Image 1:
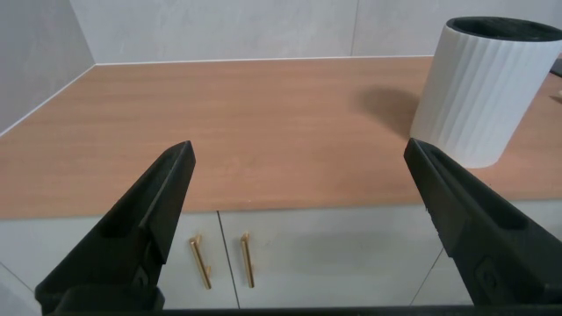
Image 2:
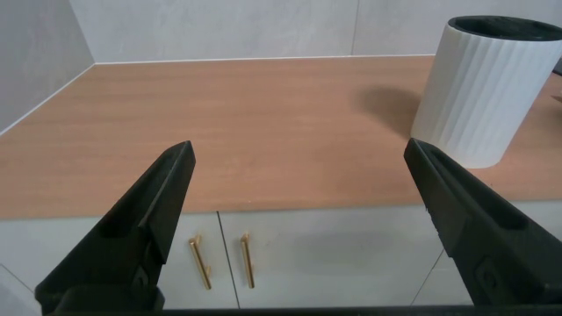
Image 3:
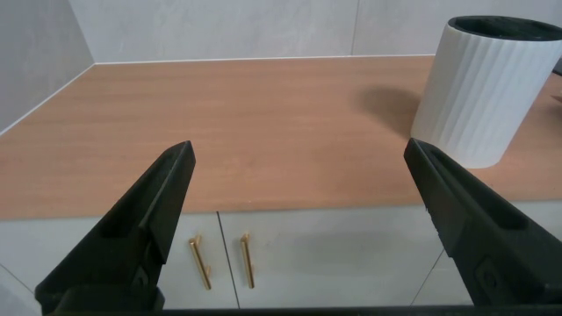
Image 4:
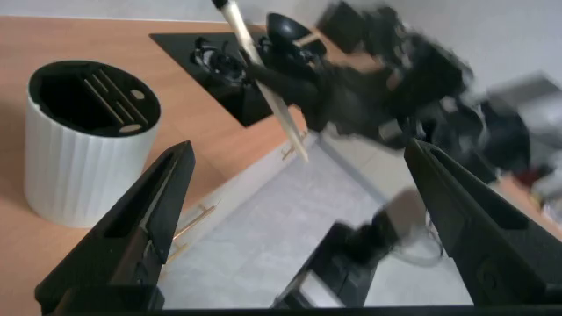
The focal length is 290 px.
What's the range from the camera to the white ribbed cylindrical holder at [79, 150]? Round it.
approximately 12 inches
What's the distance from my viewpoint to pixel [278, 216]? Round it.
approximately 70 inches
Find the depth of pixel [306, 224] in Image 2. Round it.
approximately 18 inches
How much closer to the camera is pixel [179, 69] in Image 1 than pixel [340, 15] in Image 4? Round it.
42 inches
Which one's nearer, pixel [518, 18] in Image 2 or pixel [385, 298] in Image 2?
pixel [518, 18] in Image 2
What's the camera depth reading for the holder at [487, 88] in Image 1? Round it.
approximately 15 inches
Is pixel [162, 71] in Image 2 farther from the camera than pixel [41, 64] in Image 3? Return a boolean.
true
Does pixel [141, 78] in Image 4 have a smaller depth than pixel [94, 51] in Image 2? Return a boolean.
true
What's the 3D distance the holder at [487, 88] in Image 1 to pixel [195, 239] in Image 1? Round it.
approximately 19 inches
